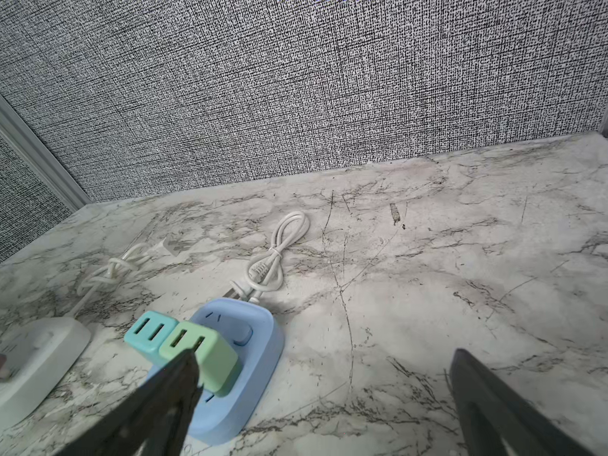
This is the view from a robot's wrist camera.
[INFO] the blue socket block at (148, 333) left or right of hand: Left.
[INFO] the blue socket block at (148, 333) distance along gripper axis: 76mm.
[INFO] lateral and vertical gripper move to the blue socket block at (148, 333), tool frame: Left 133mm / down 73mm.
